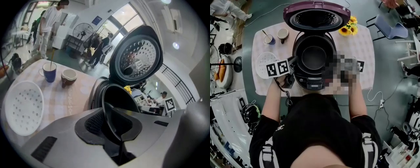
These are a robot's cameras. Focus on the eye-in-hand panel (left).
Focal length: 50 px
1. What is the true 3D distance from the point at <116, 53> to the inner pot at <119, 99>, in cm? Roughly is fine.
Around 16cm, point to point.
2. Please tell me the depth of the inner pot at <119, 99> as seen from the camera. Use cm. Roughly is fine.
Estimated at 18cm.
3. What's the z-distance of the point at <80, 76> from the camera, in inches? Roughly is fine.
Its depth is about 15in.
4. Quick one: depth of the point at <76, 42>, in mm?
Close to 1714mm.
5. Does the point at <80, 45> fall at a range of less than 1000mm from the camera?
no
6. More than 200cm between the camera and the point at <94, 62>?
yes
